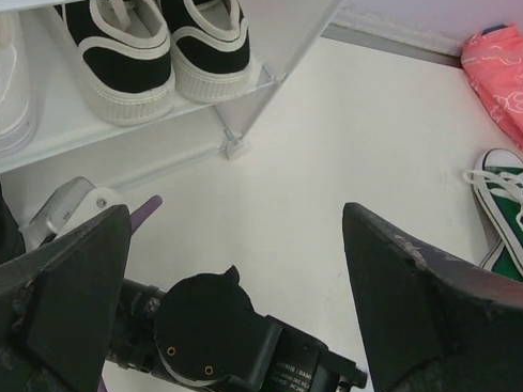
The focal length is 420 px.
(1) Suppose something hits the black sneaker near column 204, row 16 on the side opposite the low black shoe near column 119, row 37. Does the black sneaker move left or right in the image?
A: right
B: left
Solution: B
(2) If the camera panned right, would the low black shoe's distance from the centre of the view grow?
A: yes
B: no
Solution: A
